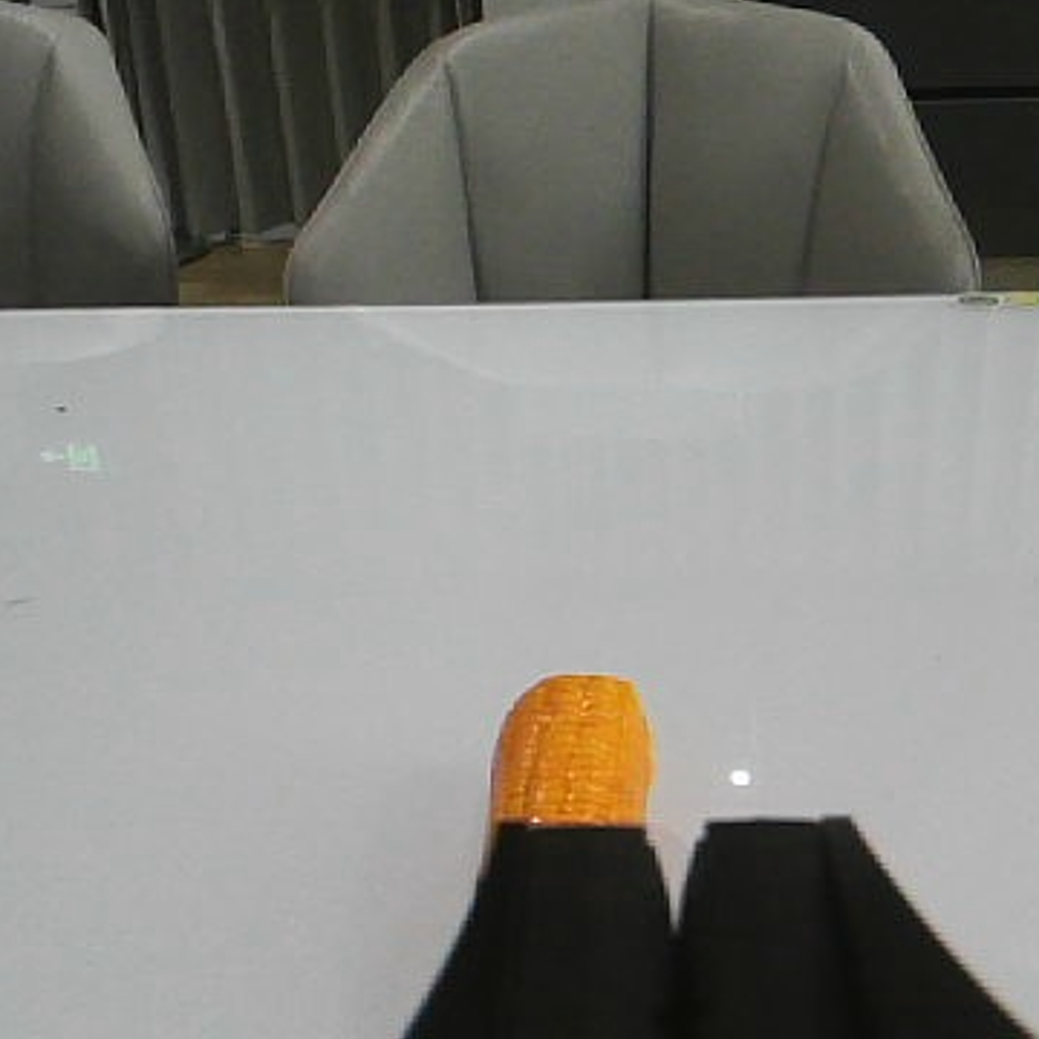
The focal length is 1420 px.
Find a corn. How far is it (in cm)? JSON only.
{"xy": [570, 766], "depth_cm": 36.9}
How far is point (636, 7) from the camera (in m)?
1.039
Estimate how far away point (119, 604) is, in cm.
54.3
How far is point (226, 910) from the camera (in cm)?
38.7
